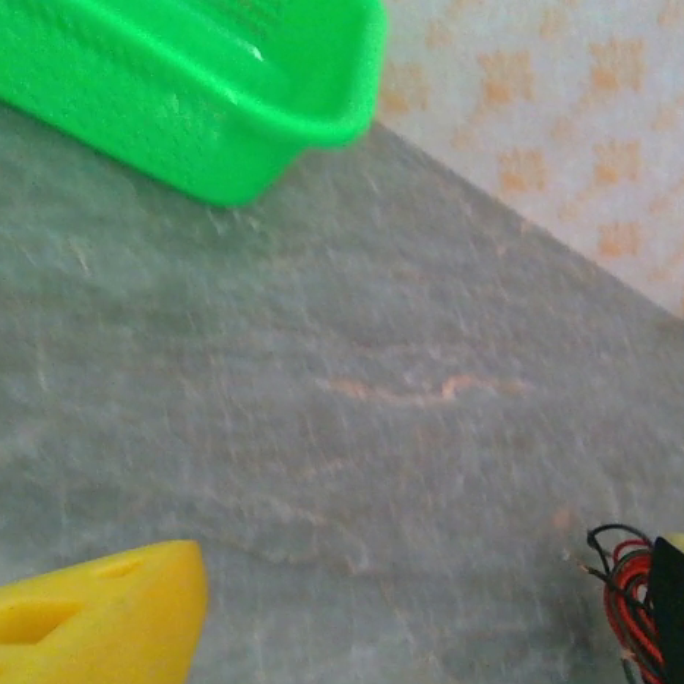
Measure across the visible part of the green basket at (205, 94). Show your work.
Physical span ≈ 18.8 cm
Opposite edges: (10, 102), (374, 102)
Span in pixels = 374 - 10 = 364 px
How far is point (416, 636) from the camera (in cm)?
27.5
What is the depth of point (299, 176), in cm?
41.8
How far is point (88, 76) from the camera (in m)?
0.270
